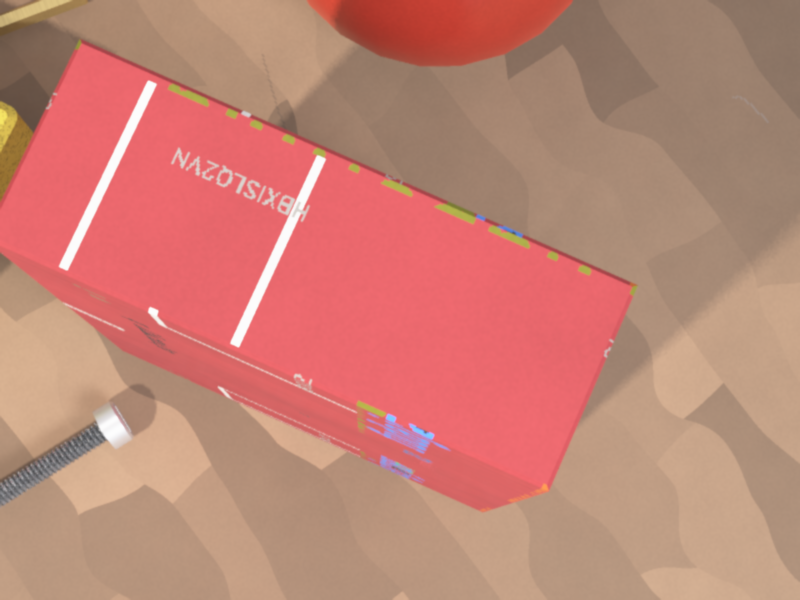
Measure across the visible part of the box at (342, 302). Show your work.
True size ≈ 10.2 cm
Endpoints: (21, 160), (583, 409)
Size in pixels = √((583 - 21)² + (409 - 160)²) = 615 px
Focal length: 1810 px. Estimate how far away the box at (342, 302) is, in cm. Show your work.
Distance = focal length × true size / size in pixels = 1810 × 10.2 / 615 = 30.0 cm
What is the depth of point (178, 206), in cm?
29.9
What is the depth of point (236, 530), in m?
0.46
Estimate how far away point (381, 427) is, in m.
0.32
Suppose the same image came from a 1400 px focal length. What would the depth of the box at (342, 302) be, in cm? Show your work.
Distance = focal length × true size / size in pixels = 1400 × 10.2 / 615 = 23.2 cm
